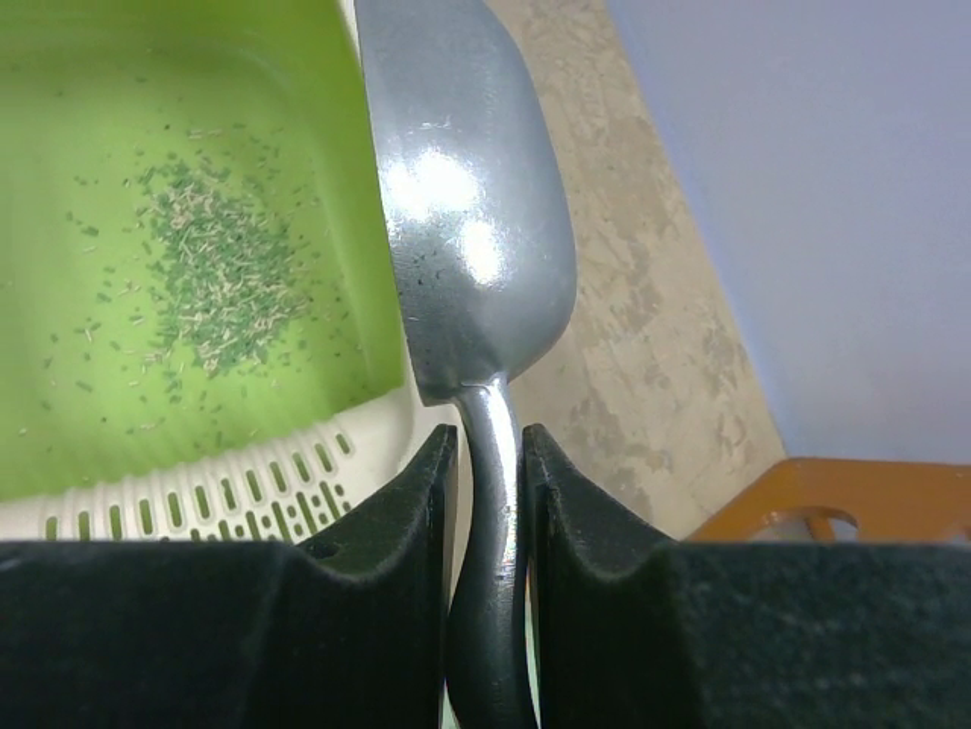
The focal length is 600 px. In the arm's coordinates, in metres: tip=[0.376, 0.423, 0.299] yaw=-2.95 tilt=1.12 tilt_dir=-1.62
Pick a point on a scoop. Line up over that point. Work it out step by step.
Scoop: at (477, 216)
Where the gripper would land: (339, 455)
Error right in the picture ~ -0.021 m (as if seen from straight overhead; perspective puts the point's pixel right of the landing spot)
Error up in the picture ~ 0.039 m
Picture right, in the arm's axes = (cos(yaw), sin(yaw)) = (cos(-2.95), sin(-2.95)) = (-0.982, -0.190)
Picture up, in the arm's axes = (-sin(yaw), cos(yaw)) = (0.190, -0.982)
Move = error right * picture right + error up * picture up = -0.021 * (-0.982, -0.190) + 0.039 * (0.190, -0.982) = (0.028, -0.034) m
Goal = tip + move = (0.376, 0.423) + (0.028, -0.034) = (0.404, 0.389) m
Length of the move = sqrt(0.028**2 + (-0.034)**2) = 0.044 m
Lined up before the move (within 0.02 m)? 0.044 >= 0.02, so no
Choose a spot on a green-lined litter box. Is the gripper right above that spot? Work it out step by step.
Green-lined litter box: at (204, 371)
Where the gripper would land: (339, 455)
Error right in the picture ~ -0.068 m
Error up in the picture ~ 0.053 m
Picture right, in the arm's axes = (cos(yaw), sin(yaw)) = (cos(-2.95), sin(-2.95)) = (-0.982, -0.190)
Picture up, in the arm's axes = (-sin(yaw), cos(yaw)) = (0.190, -0.982)
Move = error right * picture right + error up * picture up = -0.068 * (-0.982, -0.190) + 0.053 * (0.190, -0.982) = (0.077, -0.039) m
Goal = tip + move = (0.376, 0.423) + (0.077, -0.039) = (0.453, 0.384) m
Length of the move = sqrt(0.077**2 + (-0.039)**2) = 0.086 m
Lined up (within 0.02 m)? 0.086 >= 0.02, so no
